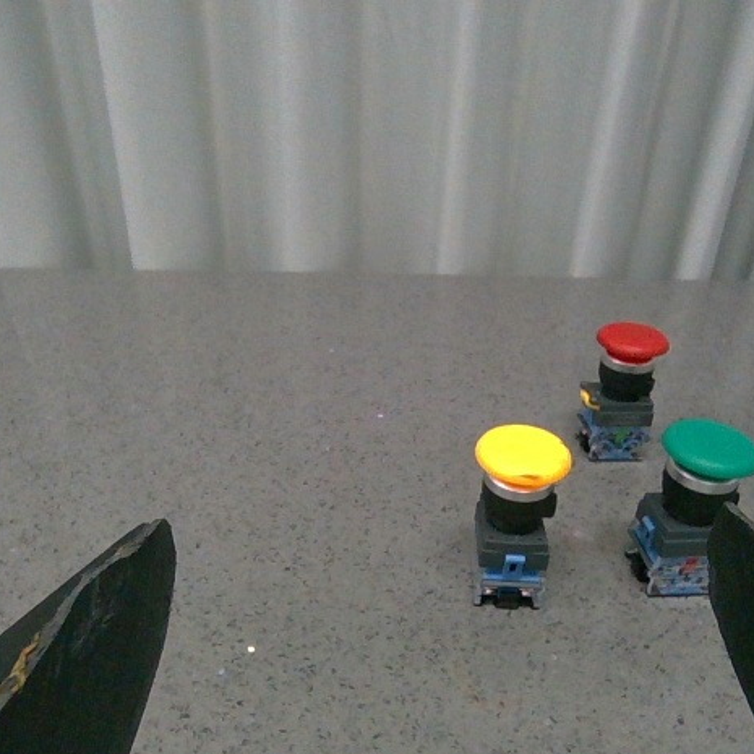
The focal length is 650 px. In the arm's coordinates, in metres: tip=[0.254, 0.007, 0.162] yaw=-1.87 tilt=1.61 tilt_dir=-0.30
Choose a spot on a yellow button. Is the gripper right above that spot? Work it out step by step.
Yellow button: at (518, 513)
Where the gripper would land: below the picture
Offset right in the picture ≈ 0.055 m
Offset up in the picture ≈ 0.135 m
Picture right, in the arm's axes = (cos(yaw), sin(yaw)) = (cos(-1.87), sin(-1.87)) = (-0.295, -0.956)
Picture up, in the arm's axes = (-sin(yaw), cos(yaw)) = (0.956, -0.295)
Move = offset right × picture right + offset up × picture up = 0.055 × (-0.295, -0.956) + 0.135 × (0.956, -0.295) = (0.113, -0.092) m
Goal = tip + move = (0.254, 0.007) + (0.113, -0.092) = (0.367, -0.085) m
Length of the move = √(0.113² + (-0.092)²) = 0.146 m
Lined up (within 0.02 m)? 0.146 ≥ 0.02, so no
